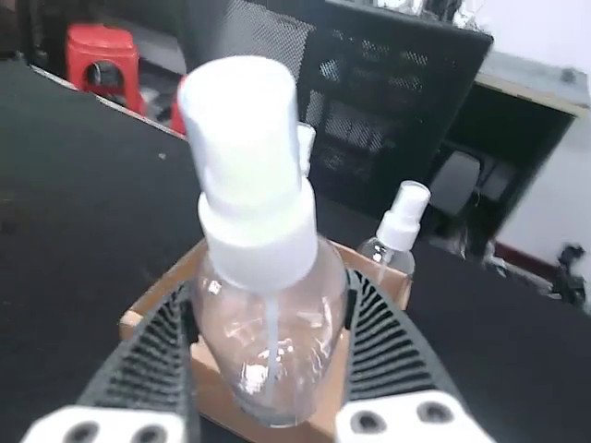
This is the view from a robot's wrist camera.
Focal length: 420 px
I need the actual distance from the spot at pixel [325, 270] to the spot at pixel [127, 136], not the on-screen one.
45.8 cm.
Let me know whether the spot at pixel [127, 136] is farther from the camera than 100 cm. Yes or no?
No.
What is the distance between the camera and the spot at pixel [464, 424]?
7.3 cm.
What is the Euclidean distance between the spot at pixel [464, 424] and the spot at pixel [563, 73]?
156.1 cm.
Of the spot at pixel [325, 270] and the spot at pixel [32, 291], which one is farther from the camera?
The spot at pixel [32, 291].
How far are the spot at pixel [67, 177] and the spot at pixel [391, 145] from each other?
44.8 cm.
